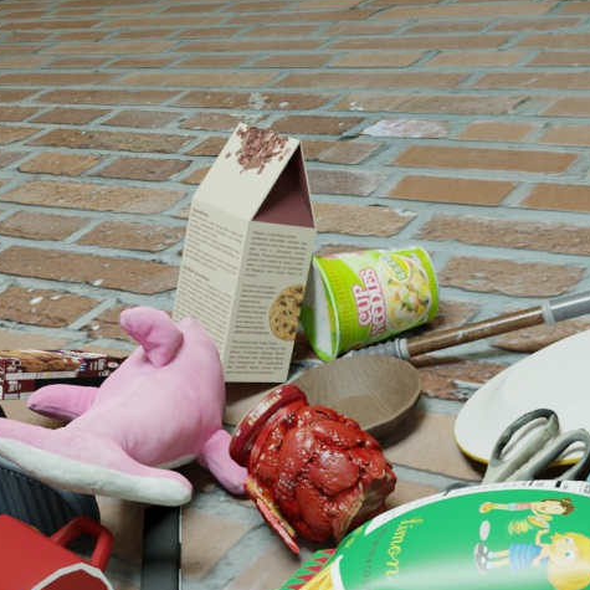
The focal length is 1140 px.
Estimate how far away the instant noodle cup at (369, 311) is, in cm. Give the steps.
Endpoints: (301, 305), (439, 305)
Actual size ≈ 12.2 cm
Apparent size = 439 - 301 = 138 px
Depth = focal length * actual size / apparent size = 1140 * 12.2 / 138 = 100.8 cm
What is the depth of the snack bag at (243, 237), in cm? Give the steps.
Endpoints: (271, 131), (225, 380)
Actual size ≈ 21.9 cm
Apparent size = sqrt((271 - 225)^2 + (380 - 131)^2) = 253 px
Depth = focal length * actual size / apparent size = 1140 * 21.9 / 253 = 98.7 cm
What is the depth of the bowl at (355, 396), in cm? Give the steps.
Endpoints: (289, 383), (421, 383)
Actual size ≈ 10.6 cm
Apparent size = 421 - 289 = 132 px
Depth = focal length * actual size / apparent size = 1140 * 10.6 / 132 = 91.5 cm
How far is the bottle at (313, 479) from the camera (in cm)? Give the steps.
Endpoints: (262, 396), (358, 526)
Actual size ≈ 11.2 cm
Apparent size = sqrt((358 - 262)^2 + (526 - 396)^2) = 162 px
Depth = focal length * actual size / apparent size = 1140 * 11.2 / 162 = 78.8 cm
